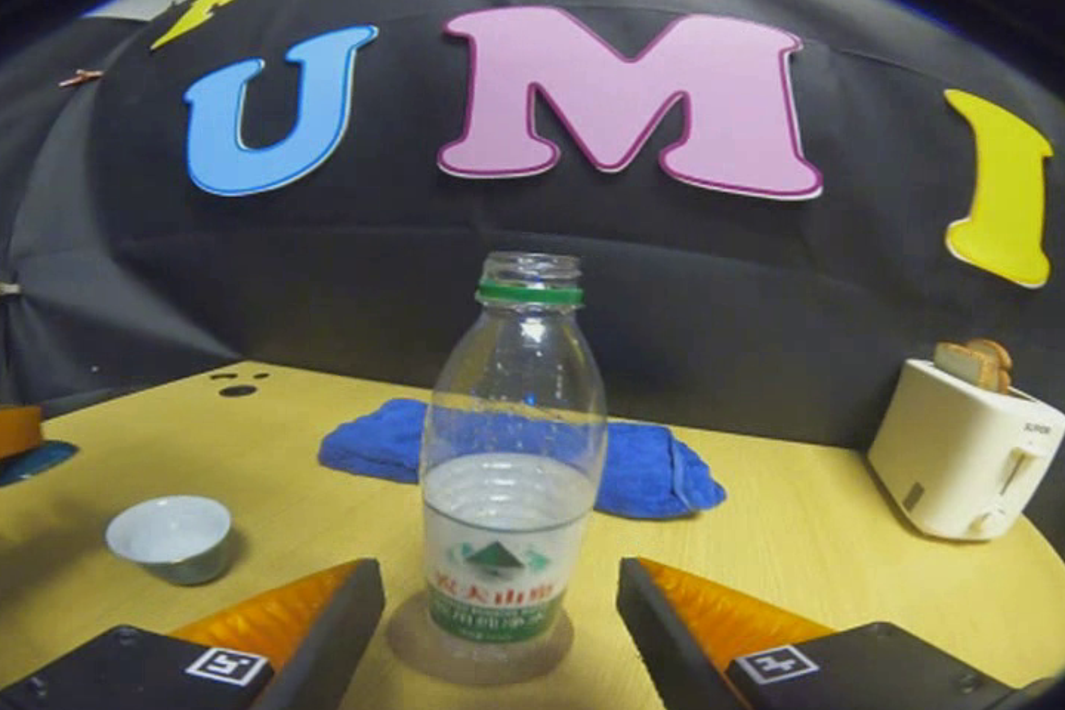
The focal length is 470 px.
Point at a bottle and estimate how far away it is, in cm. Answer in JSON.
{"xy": [515, 414], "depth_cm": 14.3}
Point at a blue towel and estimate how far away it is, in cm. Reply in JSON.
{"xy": [658, 485], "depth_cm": 35.0}
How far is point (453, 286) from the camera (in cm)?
48.9
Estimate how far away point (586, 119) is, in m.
0.365
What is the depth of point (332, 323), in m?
0.564
